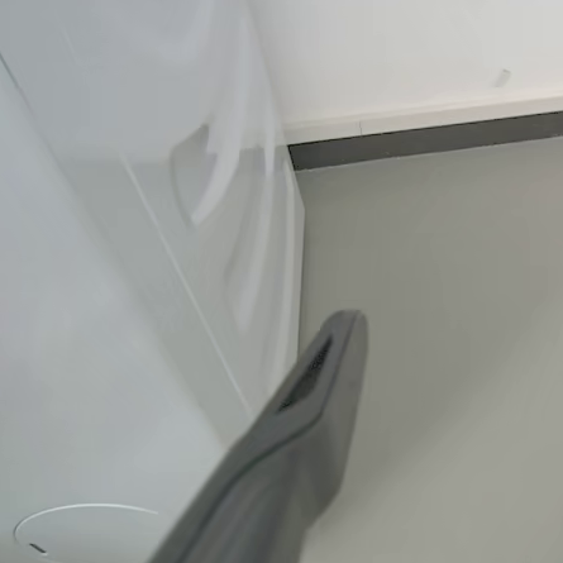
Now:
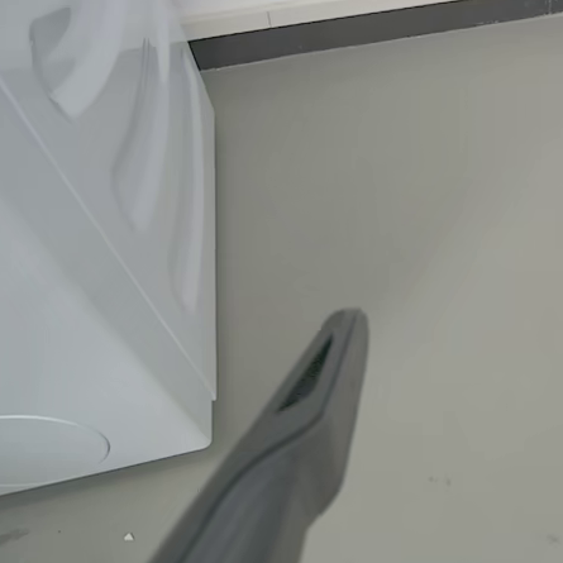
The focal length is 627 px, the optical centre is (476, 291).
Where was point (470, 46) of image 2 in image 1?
[545, 155]
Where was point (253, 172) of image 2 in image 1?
[337, 268]
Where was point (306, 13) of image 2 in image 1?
[395, 122]
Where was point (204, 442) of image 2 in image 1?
hidden
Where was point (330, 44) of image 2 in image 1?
[415, 150]
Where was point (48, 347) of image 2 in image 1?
[154, 441]
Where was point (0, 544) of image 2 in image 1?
out of view
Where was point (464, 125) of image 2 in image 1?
[539, 232]
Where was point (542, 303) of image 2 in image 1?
out of view
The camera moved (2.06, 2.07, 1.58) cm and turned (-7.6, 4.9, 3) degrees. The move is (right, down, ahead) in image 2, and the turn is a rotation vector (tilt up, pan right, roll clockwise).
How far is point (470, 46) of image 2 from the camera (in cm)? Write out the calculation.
Match in image 1: (545, 155)
Lens distortion: small
Without the rotation = (545, 155) rotated by (7.6, -4.9, -3) degrees = (483, 64)
Shift in y = 64 - 46 = 18 px
Pixels from centre = 64 - 291 = -227 px
Depth = (focal length * move down - pixels from centre * move ahead) / shift = (627 * 2.07 - (-227) * 1.58) / 18 = (1297.89 - (-358.66)) / 18 = 1656.55 / 18 = 92.0 cm
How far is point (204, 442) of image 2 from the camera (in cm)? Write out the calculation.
Match in image 1: hidden, so can't triangulate
Depth by eye ~ 49.0 cm
